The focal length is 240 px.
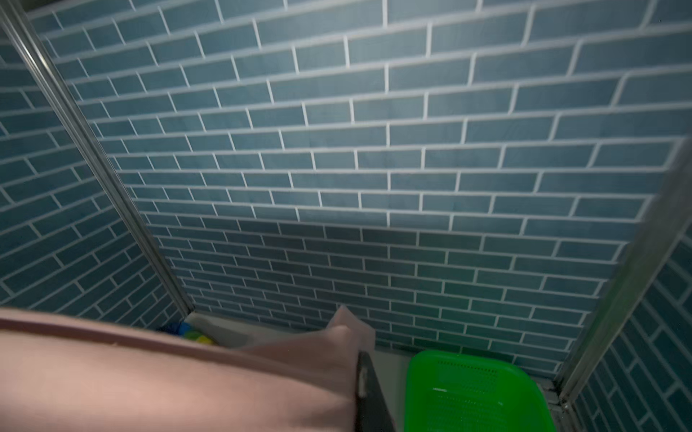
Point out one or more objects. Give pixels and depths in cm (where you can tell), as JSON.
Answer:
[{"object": "green mesh basket", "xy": [476, 392]}, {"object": "leg hem", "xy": [353, 377], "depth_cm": 7.8}]

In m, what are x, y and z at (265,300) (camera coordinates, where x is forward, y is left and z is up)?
(0.794, 0.278, -0.240)

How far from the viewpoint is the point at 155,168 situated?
631 mm

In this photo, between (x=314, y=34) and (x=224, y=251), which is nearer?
(x=314, y=34)

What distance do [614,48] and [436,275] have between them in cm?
42.5

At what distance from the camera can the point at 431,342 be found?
2.189 ft

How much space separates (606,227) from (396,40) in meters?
0.435

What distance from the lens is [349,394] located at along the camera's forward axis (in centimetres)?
7.1

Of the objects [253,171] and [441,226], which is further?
[253,171]

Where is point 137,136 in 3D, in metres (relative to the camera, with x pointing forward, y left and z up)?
(0.593, 0.524, 0.196)

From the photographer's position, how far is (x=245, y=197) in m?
0.605

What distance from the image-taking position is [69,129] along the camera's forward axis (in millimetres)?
576

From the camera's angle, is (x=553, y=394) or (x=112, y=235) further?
(x=112, y=235)

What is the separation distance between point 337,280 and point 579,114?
1.858 ft

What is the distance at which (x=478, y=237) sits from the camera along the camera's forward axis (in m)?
0.475

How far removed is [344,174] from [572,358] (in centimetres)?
62.9

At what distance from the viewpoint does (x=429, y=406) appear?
0.565 metres

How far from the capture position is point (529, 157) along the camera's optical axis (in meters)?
0.381
